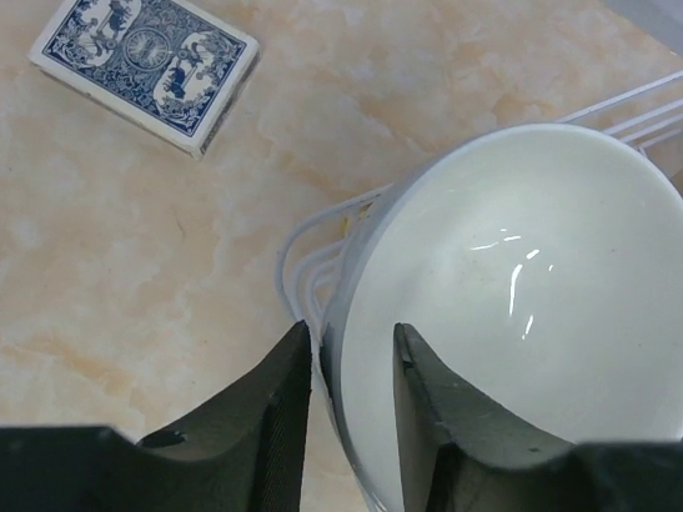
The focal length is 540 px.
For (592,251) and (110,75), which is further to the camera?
(110,75)

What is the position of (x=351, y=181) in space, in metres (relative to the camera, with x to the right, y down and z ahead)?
(0.005, -0.039, 0.286)

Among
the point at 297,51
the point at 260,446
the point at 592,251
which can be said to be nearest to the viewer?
the point at 260,446

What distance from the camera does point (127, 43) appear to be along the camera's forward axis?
0.262 m

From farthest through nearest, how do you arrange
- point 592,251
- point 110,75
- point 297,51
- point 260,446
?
point 297,51
point 110,75
point 592,251
point 260,446

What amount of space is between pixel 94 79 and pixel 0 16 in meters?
0.068

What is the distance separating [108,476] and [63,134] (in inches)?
11.00

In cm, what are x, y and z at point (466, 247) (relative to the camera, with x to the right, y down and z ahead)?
(3.6, -0.2, 15.7)

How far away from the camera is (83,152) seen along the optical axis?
27.3 cm

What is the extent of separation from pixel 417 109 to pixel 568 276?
0.159 meters

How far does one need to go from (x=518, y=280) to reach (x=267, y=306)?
5.70 inches

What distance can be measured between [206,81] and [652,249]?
0.681ft

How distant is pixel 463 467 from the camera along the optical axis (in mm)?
60

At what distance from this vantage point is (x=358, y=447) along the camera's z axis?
13.6cm

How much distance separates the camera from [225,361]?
0.887ft

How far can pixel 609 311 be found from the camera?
6.43 inches

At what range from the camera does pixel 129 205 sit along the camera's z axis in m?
0.273

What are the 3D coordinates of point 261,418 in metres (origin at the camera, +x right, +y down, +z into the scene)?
(-0.012, 0.025, 0.082)

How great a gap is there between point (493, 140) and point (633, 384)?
0.089 metres

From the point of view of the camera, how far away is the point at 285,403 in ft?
0.312

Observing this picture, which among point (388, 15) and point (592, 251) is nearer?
point (592, 251)

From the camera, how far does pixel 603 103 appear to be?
0.306 m

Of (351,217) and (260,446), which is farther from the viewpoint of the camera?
(351,217)
